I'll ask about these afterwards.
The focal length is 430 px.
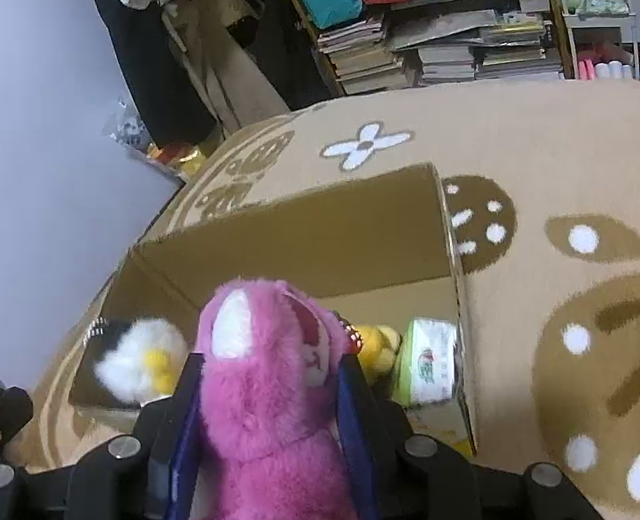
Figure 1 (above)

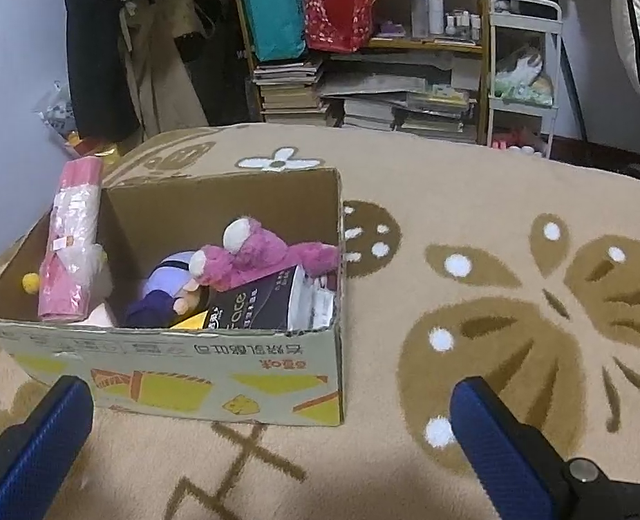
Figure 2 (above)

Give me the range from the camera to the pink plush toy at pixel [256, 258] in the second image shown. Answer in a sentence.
From the lens, the pink plush toy at pixel [256, 258] in the second image shown is about 25.5 cm away.

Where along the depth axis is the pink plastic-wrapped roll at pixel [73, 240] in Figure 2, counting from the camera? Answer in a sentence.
The camera is separated from the pink plastic-wrapped roll at pixel [73, 240] in Figure 2 by 27.7 cm.

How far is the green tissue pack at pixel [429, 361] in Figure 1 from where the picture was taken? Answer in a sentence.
The green tissue pack at pixel [429, 361] in Figure 1 is at a depth of 20.0 cm.

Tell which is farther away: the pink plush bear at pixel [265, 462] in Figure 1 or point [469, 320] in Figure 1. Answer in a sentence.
Between point [469, 320] in Figure 1 and the pink plush bear at pixel [265, 462] in Figure 1, the one that lies farther from the camera is point [469, 320] in Figure 1.

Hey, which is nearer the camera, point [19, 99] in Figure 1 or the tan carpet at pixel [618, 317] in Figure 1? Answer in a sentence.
Of the two, point [19, 99] in Figure 1 and the tan carpet at pixel [618, 317] in Figure 1, the one nearest the camera is the tan carpet at pixel [618, 317] in Figure 1.

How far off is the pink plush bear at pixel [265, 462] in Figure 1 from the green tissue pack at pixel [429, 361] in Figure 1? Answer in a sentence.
Measured point to point, the green tissue pack at pixel [429, 361] in Figure 1 and the pink plush bear at pixel [265, 462] in Figure 1 are 13.2 cm apart.

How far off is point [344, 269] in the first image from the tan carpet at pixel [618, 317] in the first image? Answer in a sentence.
Going straight from the tan carpet at pixel [618, 317] in the first image to point [344, 269] in the first image covers 20.5 cm.

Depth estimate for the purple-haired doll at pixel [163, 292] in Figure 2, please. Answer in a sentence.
Relative to the camera, the purple-haired doll at pixel [163, 292] in Figure 2 sits at a depth of 29.6 cm.

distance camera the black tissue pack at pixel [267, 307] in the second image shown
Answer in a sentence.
Looking through the camera, the black tissue pack at pixel [267, 307] in the second image shown is about 22.4 cm away.

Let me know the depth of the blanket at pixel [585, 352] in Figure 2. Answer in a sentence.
The blanket at pixel [585, 352] in Figure 2 sits 28.8 cm from the camera.

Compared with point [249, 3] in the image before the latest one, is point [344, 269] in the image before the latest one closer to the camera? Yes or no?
yes

